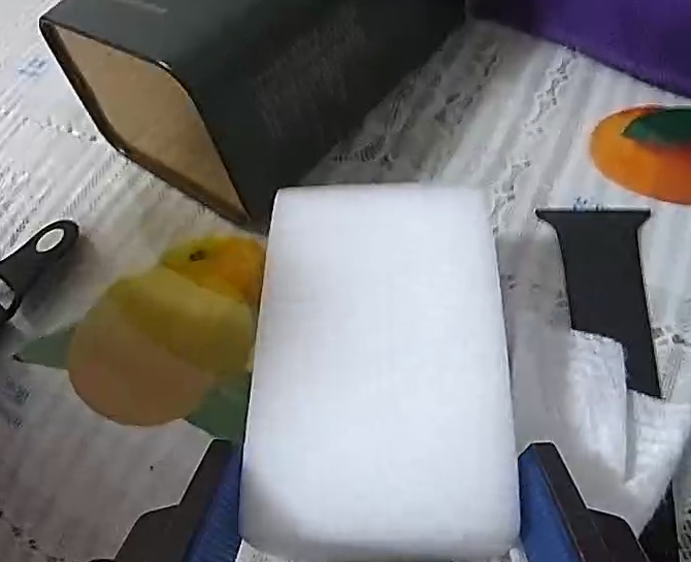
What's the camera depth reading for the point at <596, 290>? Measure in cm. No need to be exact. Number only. 15
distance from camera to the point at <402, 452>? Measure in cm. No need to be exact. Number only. 11
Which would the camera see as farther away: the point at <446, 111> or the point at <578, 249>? point at <446, 111>
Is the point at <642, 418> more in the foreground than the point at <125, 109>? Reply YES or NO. YES
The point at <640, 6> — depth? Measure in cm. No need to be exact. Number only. 17
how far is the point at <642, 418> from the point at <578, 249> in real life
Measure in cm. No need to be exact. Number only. 5
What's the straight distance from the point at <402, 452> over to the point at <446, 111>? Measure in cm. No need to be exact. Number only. 12
